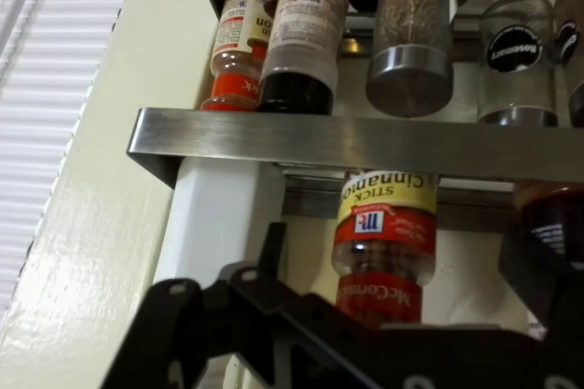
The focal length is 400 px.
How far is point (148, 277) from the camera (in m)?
0.226
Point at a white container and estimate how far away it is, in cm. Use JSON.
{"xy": [212, 221], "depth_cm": 19.2}
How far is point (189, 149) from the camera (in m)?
0.184
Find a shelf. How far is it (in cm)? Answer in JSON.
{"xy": [337, 143], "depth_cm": 17.7}
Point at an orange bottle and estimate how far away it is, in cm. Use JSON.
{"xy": [385, 237], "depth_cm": 15.8}
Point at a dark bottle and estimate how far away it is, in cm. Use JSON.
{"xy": [579, 227], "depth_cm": 16.7}
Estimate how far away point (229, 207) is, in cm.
19.5
